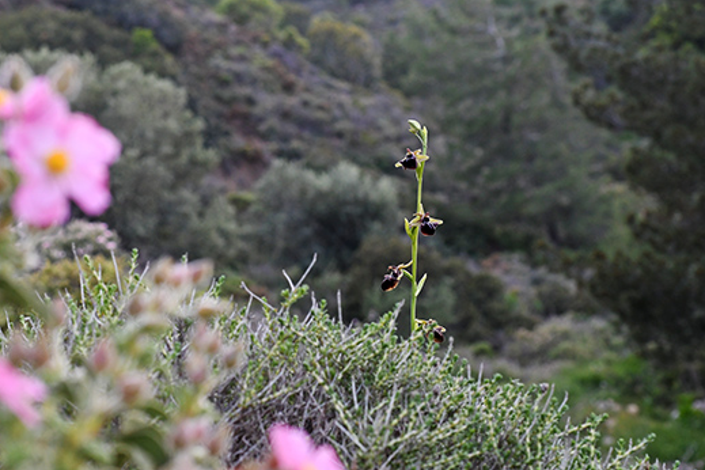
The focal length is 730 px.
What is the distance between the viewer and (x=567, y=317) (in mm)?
14075

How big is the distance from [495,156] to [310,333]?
20.0 m

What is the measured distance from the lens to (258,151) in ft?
75.3

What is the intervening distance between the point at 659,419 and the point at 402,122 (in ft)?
64.8

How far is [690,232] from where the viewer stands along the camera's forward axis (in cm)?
828

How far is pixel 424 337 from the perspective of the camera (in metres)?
1.91

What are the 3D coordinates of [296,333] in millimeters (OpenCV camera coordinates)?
(-121, 214, 1614)

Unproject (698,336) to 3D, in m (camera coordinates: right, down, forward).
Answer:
(3.81, 1.11, 8.11)

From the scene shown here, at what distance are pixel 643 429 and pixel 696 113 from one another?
3.48 metres

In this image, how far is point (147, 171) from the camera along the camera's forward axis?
13.8 metres

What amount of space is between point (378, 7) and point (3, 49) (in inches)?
1308

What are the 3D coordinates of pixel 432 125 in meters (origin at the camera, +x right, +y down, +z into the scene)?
(2.77, -3.78, 25.25)

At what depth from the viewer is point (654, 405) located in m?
9.57

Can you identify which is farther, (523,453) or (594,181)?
(594,181)

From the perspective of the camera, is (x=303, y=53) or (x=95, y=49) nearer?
(x=95, y=49)

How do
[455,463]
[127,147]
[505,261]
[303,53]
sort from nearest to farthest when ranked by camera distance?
[455,463] → [127,147] → [505,261] → [303,53]

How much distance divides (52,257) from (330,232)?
25.1 feet

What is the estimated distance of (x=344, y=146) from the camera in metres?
24.3

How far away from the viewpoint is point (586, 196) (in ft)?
63.0

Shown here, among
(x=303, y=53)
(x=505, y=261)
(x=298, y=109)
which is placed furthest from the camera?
(x=303, y=53)

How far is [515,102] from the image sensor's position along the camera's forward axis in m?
20.7

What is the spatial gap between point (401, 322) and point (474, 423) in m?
10.4

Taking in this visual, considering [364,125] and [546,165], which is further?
[364,125]
